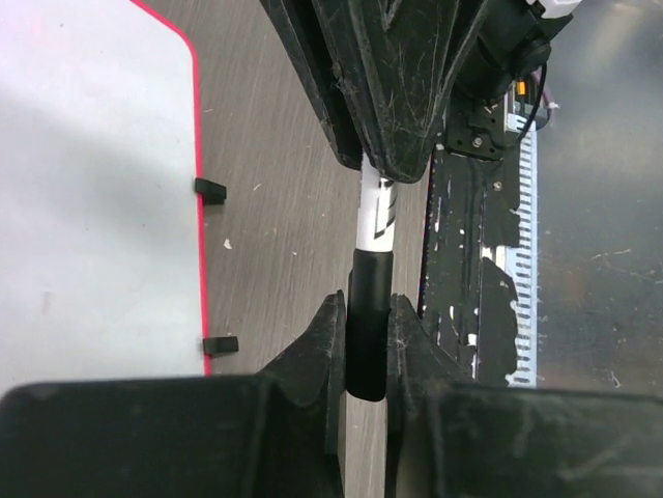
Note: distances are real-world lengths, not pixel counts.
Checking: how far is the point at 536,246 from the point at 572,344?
Around 11.2 cm

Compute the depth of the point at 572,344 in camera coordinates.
Around 45.4 cm

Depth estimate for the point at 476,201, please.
Around 48.7 cm

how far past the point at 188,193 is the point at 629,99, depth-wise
Around 16.9 cm

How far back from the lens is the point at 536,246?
Around 48.2 cm

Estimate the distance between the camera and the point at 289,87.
Around 49.2 cm

